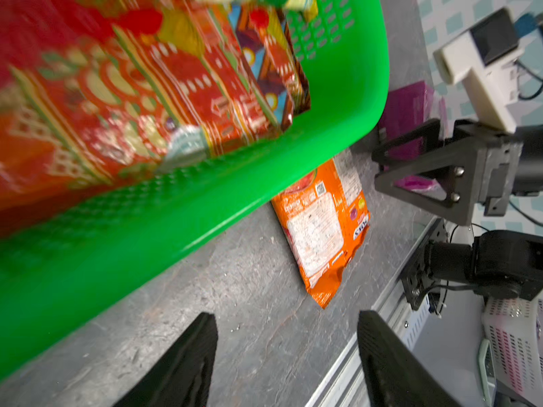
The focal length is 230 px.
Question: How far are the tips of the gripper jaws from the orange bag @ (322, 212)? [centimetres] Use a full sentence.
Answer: The gap from the gripper tips to the orange bag @ (322, 212) is around 15.1 centimetres.

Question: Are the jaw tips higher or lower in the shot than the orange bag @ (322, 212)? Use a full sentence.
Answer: In the shot, the jaw tips appear lower than the orange bag @ (322, 212).

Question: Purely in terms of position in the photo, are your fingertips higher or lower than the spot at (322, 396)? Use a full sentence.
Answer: The fingertips are higher in the photo.

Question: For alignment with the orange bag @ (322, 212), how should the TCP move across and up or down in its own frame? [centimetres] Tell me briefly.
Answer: You'd move 4.1 centimetres right and 3.2 centimetres down.

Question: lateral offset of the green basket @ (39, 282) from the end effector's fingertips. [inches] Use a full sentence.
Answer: The side-to-side move that centers the gripper on the green basket @ (39, 282) is 2.4 inches left.

